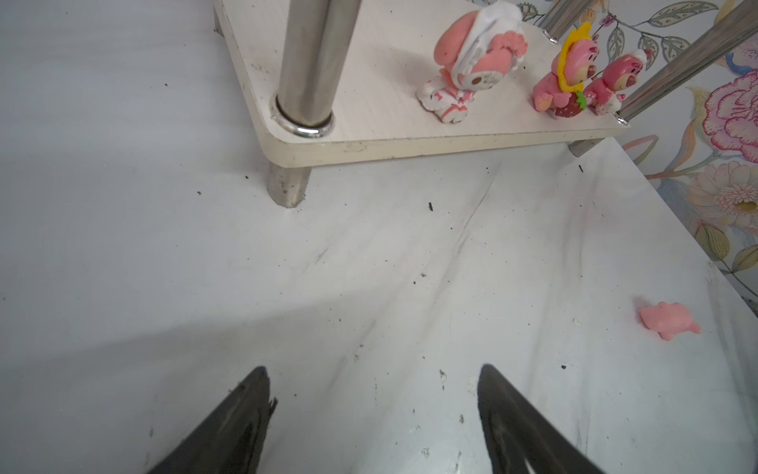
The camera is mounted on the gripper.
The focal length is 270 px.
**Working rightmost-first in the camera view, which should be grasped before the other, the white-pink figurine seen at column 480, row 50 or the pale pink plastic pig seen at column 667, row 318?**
The pale pink plastic pig.

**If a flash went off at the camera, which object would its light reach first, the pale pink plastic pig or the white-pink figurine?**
The white-pink figurine.

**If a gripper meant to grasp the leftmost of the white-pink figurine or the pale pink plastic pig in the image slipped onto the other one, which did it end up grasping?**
The pale pink plastic pig.

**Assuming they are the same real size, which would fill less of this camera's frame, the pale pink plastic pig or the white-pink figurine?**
The pale pink plastic pig.

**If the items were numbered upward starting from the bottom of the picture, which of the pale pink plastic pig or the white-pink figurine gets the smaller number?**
The pale pink plastic pig.

